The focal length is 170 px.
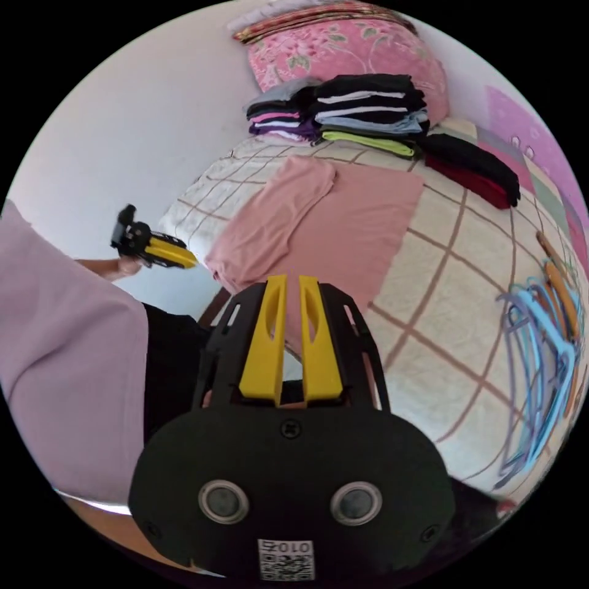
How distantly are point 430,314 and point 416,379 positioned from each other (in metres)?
0.096

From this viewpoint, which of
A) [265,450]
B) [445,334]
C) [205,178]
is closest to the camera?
[265,450]

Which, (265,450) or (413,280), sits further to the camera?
(413,280)

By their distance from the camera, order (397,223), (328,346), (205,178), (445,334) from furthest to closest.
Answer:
(205,178) → (397,223) → (445,334) → (328,346)

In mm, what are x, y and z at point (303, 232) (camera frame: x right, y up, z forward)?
(16, 137, 330)

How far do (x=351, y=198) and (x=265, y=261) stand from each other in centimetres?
23.4

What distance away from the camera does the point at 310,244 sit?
12.54 inches

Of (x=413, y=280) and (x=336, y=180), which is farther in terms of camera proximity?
(x=336, y=180)

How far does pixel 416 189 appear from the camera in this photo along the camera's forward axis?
0.923ft

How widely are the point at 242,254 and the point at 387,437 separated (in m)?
0.368

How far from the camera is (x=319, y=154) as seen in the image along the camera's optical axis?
0.461 meters

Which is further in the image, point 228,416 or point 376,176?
point 376,176

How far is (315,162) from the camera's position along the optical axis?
39.0 centimetres

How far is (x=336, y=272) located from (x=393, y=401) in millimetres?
219

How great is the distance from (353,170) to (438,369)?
46.9cm

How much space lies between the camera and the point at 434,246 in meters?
0.235

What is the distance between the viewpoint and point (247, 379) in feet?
0.207

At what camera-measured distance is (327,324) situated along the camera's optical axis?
0.279 ft

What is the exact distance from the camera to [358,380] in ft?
0.205

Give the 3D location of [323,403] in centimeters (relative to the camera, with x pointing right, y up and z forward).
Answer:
(1.1, -4.0, 6.0)

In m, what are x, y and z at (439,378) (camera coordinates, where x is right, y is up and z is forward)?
(0.198, -0.108, 0.172)

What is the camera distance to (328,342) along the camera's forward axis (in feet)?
0.254

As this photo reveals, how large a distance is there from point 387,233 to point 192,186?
0.893m
